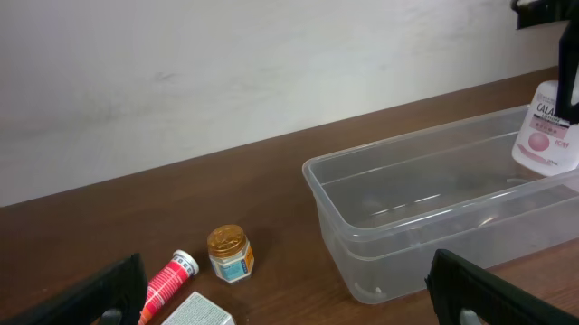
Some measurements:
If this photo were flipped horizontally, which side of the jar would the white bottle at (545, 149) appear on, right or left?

left

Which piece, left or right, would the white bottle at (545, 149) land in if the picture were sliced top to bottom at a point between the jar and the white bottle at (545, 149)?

right

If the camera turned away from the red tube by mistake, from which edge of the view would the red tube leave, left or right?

left

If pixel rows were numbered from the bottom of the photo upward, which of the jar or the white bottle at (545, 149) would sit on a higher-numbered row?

the white bottle

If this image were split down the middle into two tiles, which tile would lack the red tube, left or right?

right

